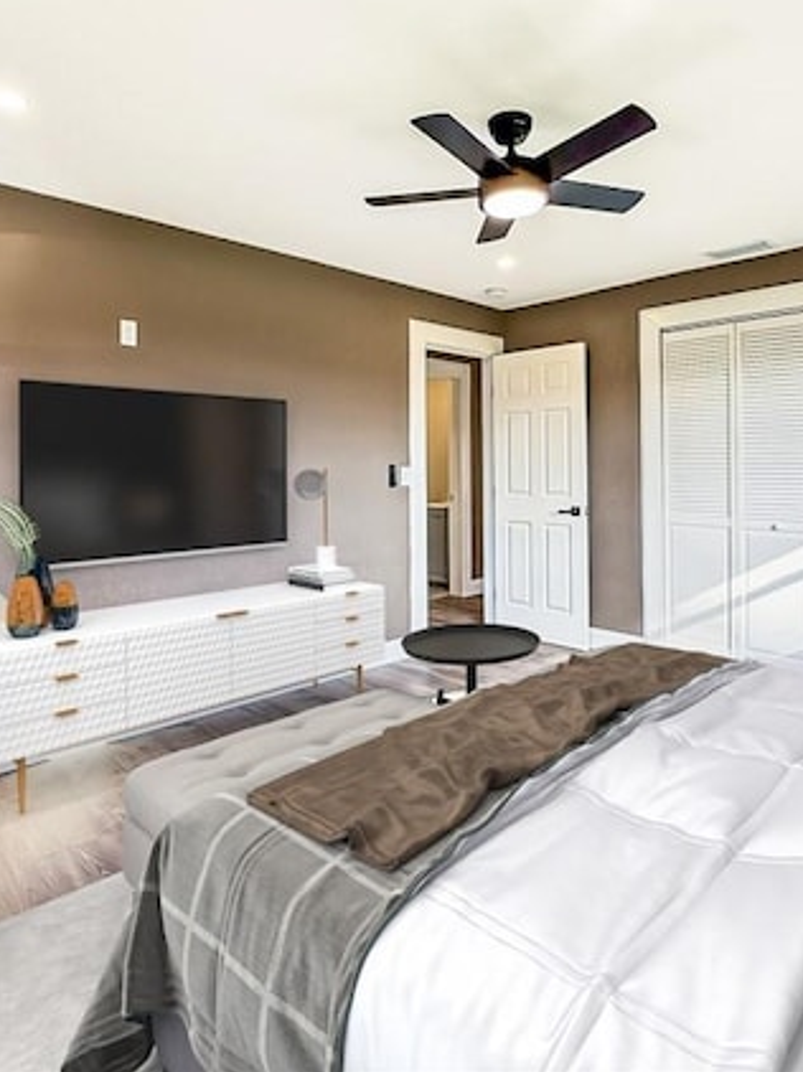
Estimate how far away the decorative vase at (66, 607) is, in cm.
289.5
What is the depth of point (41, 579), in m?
2.885
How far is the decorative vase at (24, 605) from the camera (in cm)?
278.1
